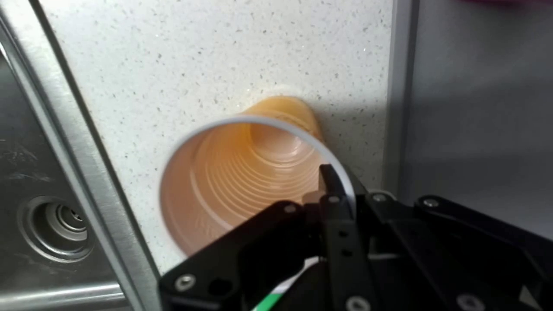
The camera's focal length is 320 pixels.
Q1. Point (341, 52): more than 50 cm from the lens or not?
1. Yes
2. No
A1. 2. No

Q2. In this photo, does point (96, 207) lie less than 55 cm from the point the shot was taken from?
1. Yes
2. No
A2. 1. Yes

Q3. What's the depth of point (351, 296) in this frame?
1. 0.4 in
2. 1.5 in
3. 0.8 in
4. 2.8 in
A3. 4. 2.8 in

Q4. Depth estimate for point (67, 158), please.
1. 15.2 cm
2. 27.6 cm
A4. 2. 27.6 cm

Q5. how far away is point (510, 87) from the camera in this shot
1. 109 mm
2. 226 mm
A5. 2. 226 mm

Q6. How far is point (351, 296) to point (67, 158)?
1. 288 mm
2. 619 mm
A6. 1. 288 mm

